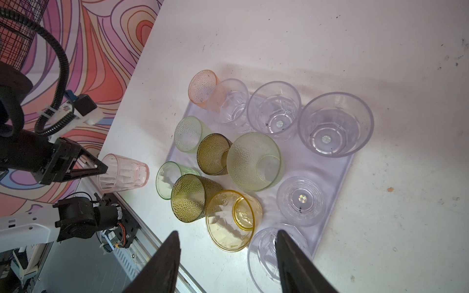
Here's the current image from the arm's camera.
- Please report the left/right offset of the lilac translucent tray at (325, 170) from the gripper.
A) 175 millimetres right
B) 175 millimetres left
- A
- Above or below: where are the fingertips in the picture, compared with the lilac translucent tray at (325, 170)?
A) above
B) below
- B
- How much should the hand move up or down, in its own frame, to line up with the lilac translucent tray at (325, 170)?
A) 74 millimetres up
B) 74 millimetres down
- B
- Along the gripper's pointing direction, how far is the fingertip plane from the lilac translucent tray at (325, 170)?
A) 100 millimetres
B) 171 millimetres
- B
